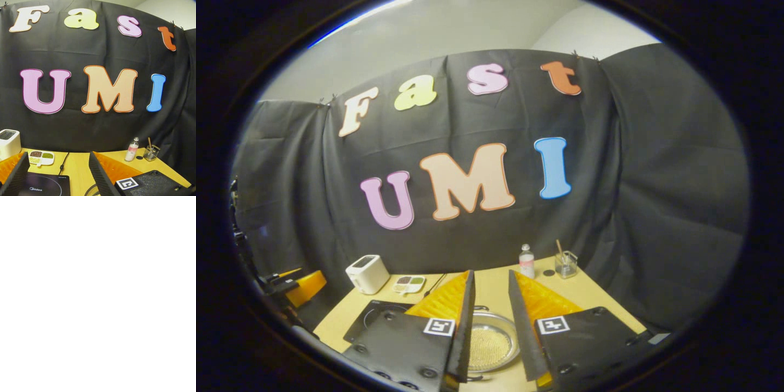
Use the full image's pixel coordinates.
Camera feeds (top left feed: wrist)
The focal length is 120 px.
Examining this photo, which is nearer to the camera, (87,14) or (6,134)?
(6,134)

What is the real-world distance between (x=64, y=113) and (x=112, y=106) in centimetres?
29.7

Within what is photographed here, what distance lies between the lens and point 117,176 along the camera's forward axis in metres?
0.089

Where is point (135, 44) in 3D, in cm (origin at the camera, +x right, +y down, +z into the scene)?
(28.1, -39.2, 72.9)

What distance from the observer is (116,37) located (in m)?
0.699

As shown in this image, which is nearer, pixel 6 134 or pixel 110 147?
pixel 6 134

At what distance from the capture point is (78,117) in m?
0.706

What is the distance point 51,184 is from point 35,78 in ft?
2.033

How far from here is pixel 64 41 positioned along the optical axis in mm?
647

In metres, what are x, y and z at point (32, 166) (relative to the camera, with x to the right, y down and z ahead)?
(-0.307, 0.410, 0.470)

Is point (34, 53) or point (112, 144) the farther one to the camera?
point (112, 144)

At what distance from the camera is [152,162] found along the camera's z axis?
63.7 cm

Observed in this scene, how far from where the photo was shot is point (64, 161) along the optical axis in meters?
0.595

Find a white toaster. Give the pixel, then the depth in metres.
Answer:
(5, 144), 0.415 metres

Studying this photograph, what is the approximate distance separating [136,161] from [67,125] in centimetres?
53.0

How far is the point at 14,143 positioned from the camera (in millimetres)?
499

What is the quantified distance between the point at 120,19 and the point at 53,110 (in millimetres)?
838

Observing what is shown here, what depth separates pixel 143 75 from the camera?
2.517 ft
